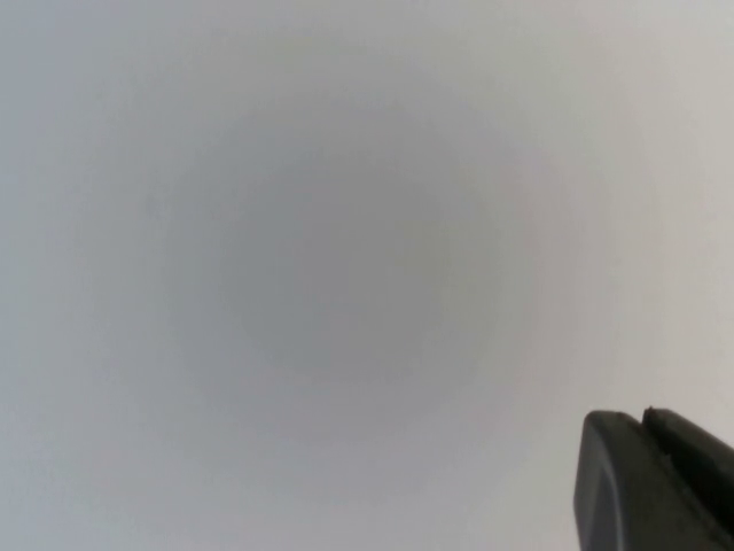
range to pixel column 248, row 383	361 millimeters
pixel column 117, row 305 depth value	355 millimeters
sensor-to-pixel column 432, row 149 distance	369 millimeters
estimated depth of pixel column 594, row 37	380 millimeters
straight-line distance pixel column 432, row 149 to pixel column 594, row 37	108 millimeters
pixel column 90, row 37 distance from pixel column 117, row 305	134 millimeters
